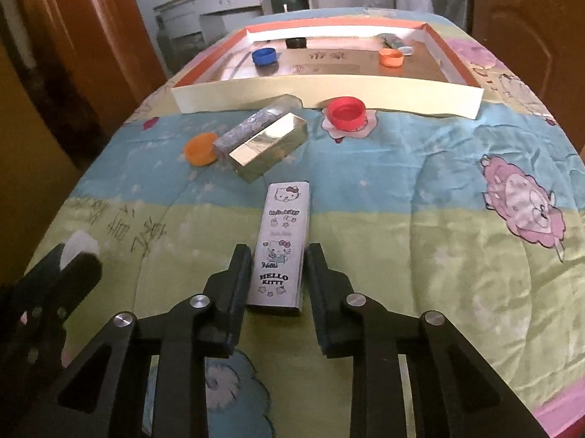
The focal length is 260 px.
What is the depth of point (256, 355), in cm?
9.9
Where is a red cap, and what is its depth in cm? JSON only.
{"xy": [346, 112], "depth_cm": 19.7}
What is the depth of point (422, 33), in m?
0.297
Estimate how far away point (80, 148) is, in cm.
24.0
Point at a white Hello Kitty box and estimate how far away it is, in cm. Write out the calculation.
Position in the image: (283, 229)
Edges: (256, 244), (304, 248)
Apparent size = √((304 − 256)² + (248 − 244)²) = 48 px
Actual size ≈ 2.3 cm
Distance from the camera = focal length × actual size / apparent size = 260 × 2.3 / 48 = 12.5 cm
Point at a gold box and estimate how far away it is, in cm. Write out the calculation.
Position in the image: (269, 146)
Edges: (260, 132), (281, 160)
Apparent size = √((281 − 260)² + (160 − 132)²) = 35 px
Actual size ≈ 2.5 cm
Distance from the camera = focal length × actual size / apparent size = 260 × 2.5 / 35 = 18.6 cm
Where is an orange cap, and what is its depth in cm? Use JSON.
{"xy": [200, 154], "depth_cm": 19.2}
